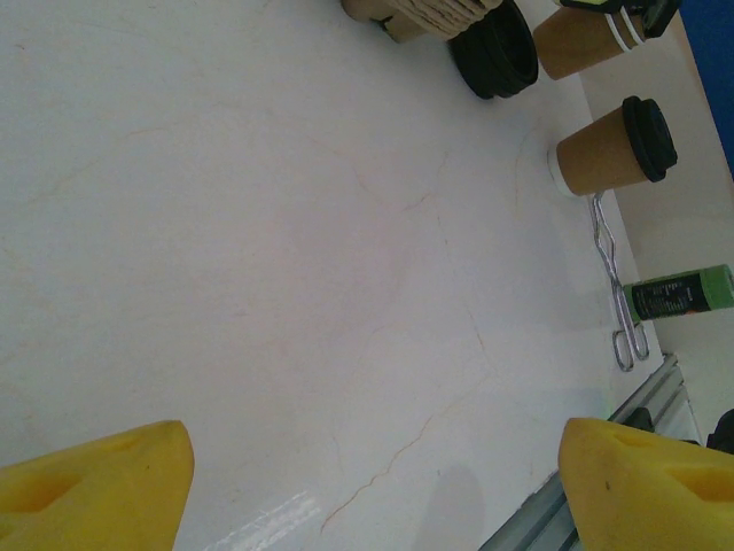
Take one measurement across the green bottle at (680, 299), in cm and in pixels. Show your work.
Actual size ≈ 4.5 cm
Edges: (677, 274), (683, 313)
Apparent size = √((683 - 677)² + (313 - 274)²) = 39 px
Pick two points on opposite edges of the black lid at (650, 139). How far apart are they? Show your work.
Actual size ≈ 8.4 cm
Edges: (635, 96), (664, 177)
Apparent size = √((664 - 635)² + (177 - 96)²) = 86 px
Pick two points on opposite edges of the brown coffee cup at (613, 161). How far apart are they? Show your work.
Actual size ≈ 7.1 cm
Edges: (598, 120), (622, 185)
Apparent size = √((622 - 598)² + (185 - 120)²) = 69 px
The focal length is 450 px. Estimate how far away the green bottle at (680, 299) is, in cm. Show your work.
Depth = focal length × actual size / apparent size = 450 × 4.5 / 39 = 51.9 cm
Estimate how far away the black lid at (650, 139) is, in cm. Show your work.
Depth = focal length × actual size / apparent size = 450 × 8.4 / 86 = 44.0 cm
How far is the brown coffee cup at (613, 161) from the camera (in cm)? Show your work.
Depth = focal length × actual size / apparent size = 450 × 7.1 / 69 = 46.3 cm
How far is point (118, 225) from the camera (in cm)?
17.5
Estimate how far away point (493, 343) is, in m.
0.34
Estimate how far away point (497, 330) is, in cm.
34.3
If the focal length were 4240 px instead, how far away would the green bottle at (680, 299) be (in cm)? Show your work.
Depth = focal length × actual size / apparent size = 4240 × 4.5 / 39 = 489.2 cm
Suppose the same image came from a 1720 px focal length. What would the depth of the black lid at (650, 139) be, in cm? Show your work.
Depth = focal length × actual size / apparent size = 1720 × 8.4 / 86 = 168.0 cm
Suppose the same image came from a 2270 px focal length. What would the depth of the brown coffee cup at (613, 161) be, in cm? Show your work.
Depth = focal length × actual size / apparent size = 2270 × 7.1 / 69 = 233.6 cm
